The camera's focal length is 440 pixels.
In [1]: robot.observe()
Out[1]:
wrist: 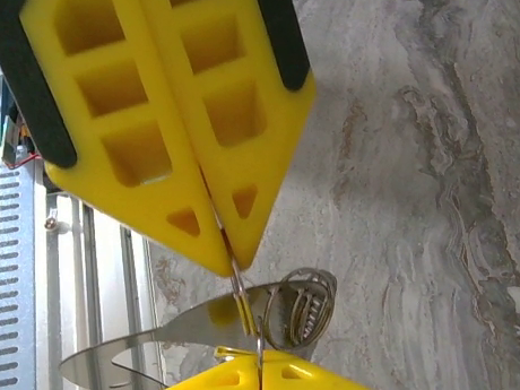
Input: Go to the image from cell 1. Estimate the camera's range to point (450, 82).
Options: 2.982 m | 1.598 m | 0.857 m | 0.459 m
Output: 0.459 m
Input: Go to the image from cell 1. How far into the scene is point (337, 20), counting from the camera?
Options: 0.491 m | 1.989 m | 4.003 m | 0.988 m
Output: 0.491 m
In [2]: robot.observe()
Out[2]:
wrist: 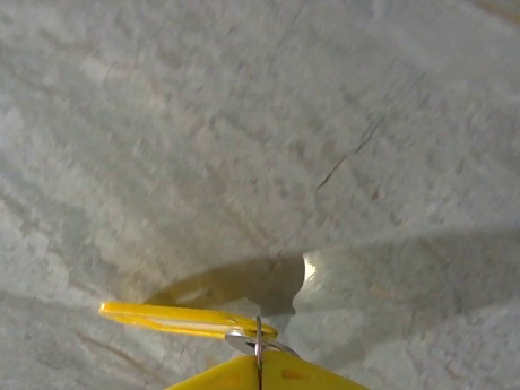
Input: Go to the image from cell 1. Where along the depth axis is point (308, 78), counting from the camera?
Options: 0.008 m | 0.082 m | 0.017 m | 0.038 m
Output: 0.082 m
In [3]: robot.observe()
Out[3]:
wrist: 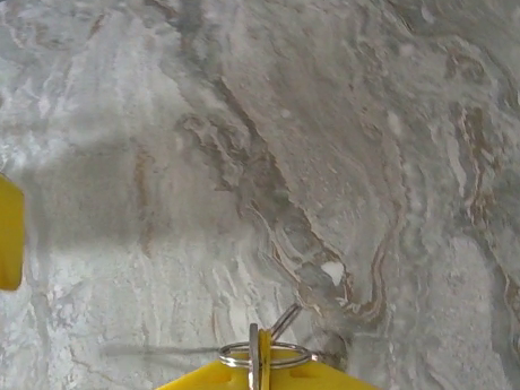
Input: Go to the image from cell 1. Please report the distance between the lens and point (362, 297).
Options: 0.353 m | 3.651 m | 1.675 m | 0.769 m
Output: 0.353 m
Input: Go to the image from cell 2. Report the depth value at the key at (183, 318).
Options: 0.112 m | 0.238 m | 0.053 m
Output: 0.112 m
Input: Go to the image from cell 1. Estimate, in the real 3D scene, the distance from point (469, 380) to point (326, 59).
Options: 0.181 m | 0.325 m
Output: 0.325 m
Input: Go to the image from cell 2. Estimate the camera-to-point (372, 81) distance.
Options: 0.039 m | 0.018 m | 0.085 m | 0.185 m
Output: 0.085 m
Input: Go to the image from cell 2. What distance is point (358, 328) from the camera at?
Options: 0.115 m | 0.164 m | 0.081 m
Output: 0.115 m
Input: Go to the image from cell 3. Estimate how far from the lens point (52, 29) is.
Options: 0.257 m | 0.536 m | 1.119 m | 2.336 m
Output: 0.536 m
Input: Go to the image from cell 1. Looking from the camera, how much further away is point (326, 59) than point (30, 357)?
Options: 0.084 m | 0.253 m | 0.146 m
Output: 0.146 m
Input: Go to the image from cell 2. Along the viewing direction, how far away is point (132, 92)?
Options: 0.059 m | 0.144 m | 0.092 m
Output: 0.092 m
